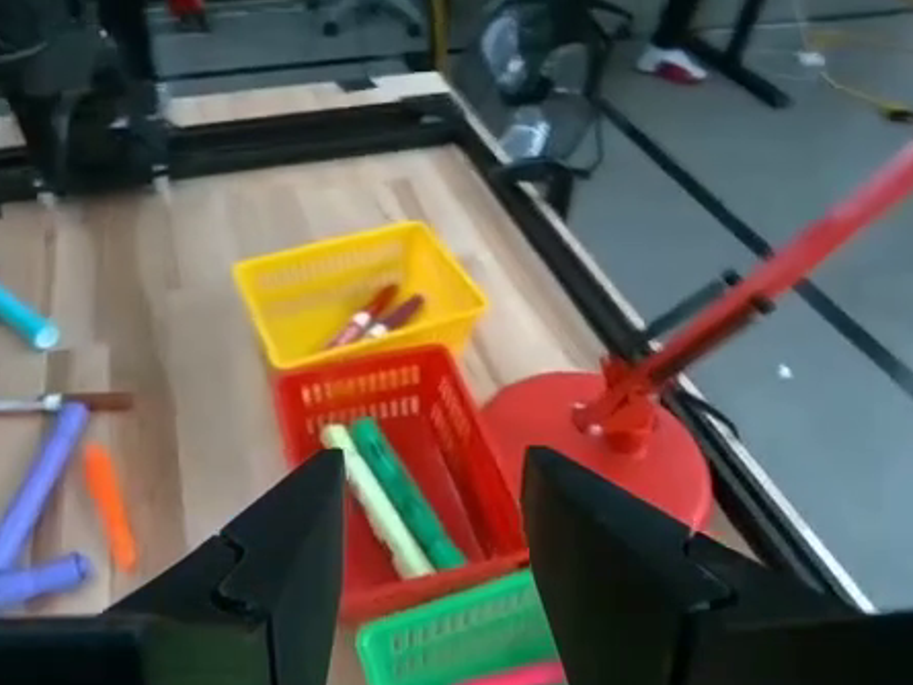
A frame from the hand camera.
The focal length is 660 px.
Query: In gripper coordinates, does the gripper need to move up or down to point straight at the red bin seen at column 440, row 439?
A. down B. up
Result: A.
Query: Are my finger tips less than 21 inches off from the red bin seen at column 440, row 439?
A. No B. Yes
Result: B.
